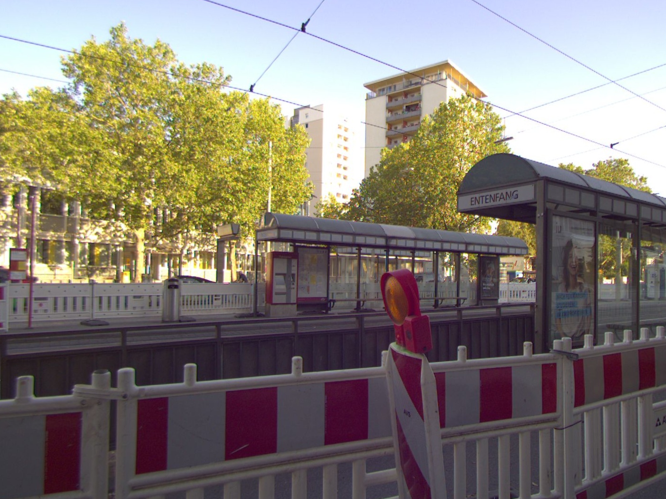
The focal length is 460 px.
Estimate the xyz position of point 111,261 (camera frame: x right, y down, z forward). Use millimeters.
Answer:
(-19116, 1046, 42070)

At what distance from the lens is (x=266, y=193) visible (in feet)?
127

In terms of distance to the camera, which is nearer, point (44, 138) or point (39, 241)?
point (44, 138)

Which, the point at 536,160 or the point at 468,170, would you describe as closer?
the point at 536,160

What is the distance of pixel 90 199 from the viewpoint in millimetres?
35786

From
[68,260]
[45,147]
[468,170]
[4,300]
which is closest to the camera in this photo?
[468,170]

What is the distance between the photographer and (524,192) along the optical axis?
21.0 feet

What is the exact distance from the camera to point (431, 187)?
4218 centimetres

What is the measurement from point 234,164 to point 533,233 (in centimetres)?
3507

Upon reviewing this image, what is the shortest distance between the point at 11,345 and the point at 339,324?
738 cm

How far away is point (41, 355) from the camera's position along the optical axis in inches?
328

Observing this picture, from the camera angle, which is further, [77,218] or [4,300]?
[77,218]

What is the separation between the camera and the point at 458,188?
747 centimetres

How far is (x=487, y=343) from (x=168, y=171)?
103 ft

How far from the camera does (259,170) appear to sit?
112 feet

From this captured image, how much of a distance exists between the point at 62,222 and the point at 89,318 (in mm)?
30189

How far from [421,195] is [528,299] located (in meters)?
44.0

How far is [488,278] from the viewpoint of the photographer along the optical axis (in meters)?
20.6

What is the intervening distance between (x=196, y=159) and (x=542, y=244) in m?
34.1

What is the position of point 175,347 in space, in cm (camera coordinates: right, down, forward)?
(-299, 182, 913)

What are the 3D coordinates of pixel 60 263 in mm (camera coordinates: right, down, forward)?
(-21195, 1093, 38299)

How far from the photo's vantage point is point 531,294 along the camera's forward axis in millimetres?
6150

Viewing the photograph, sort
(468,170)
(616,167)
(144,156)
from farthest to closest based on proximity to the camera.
(616,167) → (144,156) → (468,170)
